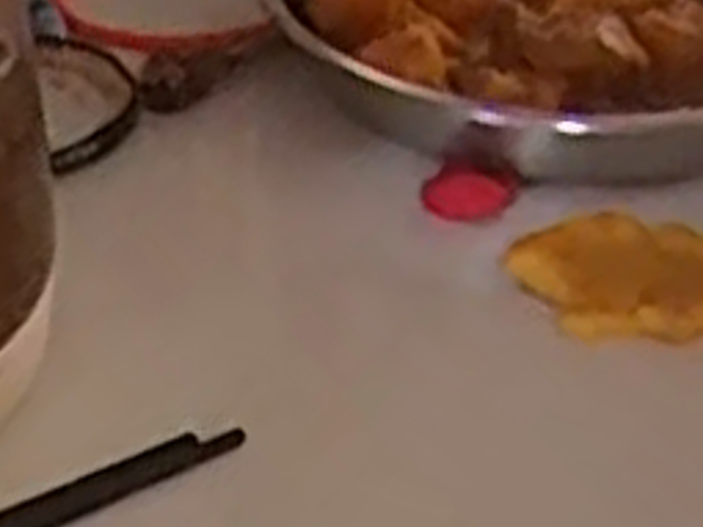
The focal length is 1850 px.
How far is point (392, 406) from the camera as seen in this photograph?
54.9 cm

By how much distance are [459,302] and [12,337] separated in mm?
136

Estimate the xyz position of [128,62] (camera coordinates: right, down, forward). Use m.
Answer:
(-0.073, -0.066, 0.614)

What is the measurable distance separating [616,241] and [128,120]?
0.556 feet

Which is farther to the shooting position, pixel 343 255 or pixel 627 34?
pixel 627 34

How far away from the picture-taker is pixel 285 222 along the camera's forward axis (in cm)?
55.8

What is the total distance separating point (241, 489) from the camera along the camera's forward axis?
58.6 cm

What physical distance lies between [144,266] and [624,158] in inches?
5.95

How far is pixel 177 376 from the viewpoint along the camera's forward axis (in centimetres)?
58.0

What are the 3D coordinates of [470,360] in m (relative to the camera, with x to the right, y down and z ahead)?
(0.034, 0.027, 0.525)

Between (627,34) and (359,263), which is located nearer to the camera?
(359,263)

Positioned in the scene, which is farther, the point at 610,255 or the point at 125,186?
the point at 125,186

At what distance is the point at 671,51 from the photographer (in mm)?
643

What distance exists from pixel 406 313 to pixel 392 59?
4.29 inches

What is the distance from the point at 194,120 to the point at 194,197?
0.103ft

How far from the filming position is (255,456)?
0.58 metres

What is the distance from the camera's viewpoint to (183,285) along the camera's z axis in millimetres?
570

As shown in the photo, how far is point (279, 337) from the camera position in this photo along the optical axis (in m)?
0.56

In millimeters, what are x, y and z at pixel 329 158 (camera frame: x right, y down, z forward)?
(-7, -33, 578)

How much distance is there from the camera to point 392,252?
539mm

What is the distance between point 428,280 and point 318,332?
0.04 meters
